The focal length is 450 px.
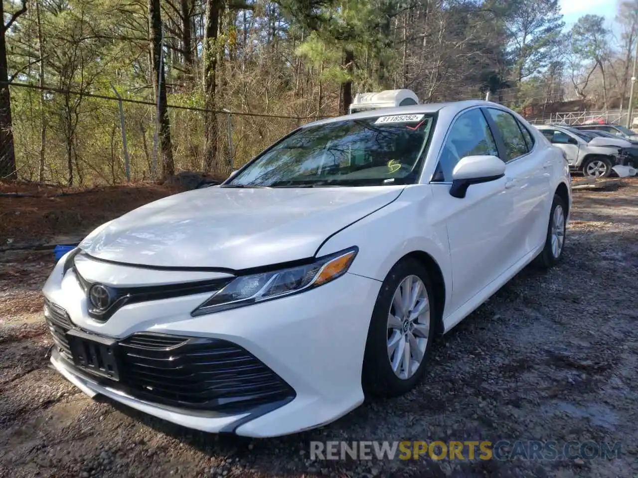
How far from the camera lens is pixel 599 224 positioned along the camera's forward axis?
254 inches

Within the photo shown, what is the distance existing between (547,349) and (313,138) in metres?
2.12

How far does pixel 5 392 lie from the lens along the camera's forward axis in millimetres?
2410

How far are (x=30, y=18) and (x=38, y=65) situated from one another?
195 cm

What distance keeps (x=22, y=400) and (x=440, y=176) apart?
8.38ft

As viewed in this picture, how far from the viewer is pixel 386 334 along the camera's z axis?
2.00 m

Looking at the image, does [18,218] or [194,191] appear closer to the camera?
[194,191]

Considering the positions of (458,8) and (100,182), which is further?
(458,8)

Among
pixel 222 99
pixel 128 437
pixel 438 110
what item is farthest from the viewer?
pixel 222 99

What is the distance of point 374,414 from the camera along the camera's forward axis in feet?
7.02

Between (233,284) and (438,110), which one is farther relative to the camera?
(438,110)

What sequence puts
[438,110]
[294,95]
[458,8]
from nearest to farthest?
[438,110], [294,95], [458,8]

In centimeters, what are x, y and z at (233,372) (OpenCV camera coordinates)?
(-32, 50, 169)

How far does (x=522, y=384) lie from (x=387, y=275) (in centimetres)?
104

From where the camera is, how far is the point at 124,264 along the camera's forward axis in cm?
190

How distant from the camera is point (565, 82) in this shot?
207 feet

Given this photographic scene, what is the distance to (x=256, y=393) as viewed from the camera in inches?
67.3

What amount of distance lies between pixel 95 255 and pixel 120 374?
59 cm

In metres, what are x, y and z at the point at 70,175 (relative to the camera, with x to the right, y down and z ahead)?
(-5.37, -1.37, 9.78)

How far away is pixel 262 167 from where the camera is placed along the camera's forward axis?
3.36 meters

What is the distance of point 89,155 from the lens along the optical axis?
998 cm

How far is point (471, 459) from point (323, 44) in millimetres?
11290

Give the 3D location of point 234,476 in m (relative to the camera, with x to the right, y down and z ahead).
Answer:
(-0.33, 0.93, 1.77)
